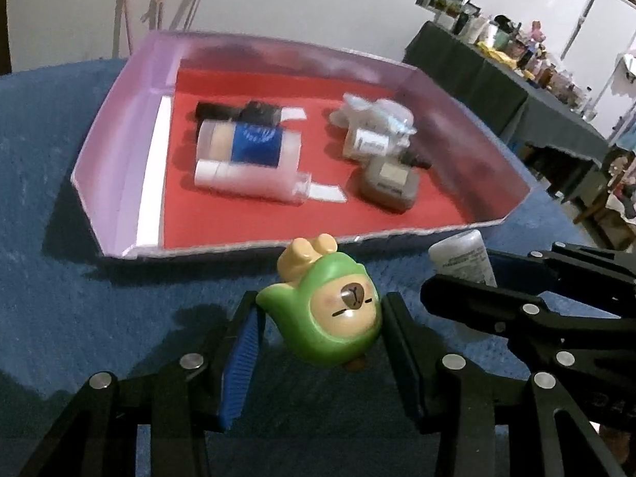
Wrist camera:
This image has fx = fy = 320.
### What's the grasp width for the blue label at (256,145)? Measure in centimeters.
3.4

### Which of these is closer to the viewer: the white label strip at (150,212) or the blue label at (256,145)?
white label strip

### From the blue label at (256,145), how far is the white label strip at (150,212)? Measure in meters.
0.087

